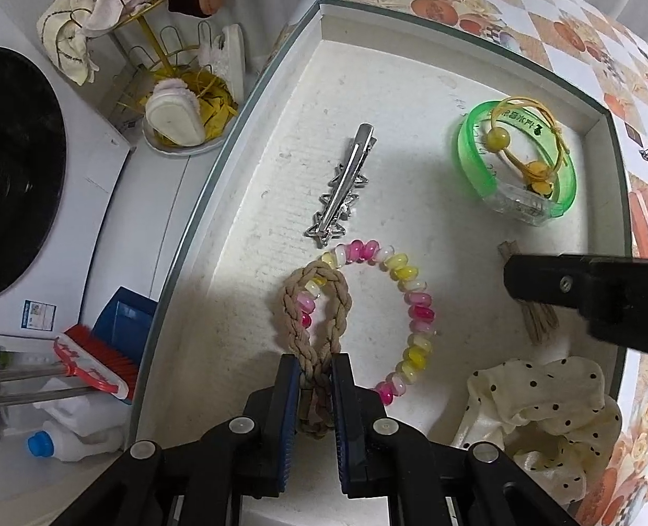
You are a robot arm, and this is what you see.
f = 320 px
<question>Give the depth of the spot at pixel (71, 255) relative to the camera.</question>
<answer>25.1 inches</answer>
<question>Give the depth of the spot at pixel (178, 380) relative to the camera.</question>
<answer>5.3 inches</answer>
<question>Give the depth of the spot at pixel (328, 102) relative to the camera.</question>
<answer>6.8 inches</answer>
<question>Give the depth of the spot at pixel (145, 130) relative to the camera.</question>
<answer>32.6 inches</answer>
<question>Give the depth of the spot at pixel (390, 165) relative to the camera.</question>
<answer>6.3 inches</answer>
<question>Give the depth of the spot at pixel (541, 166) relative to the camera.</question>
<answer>6.1 inches</answer>
